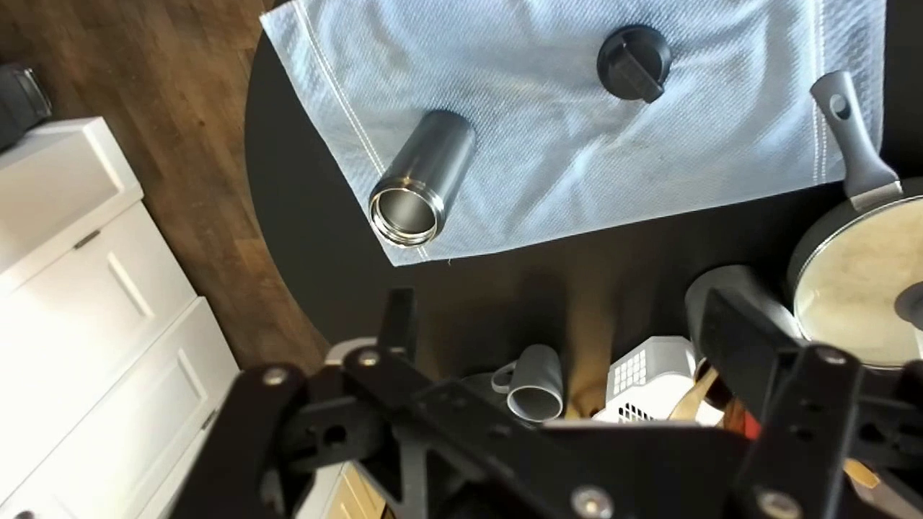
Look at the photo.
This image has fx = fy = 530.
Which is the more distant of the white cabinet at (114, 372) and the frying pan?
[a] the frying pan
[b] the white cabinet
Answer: b
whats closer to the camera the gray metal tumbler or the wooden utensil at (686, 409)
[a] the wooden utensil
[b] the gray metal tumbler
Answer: b
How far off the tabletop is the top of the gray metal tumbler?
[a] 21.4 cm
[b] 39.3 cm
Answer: a
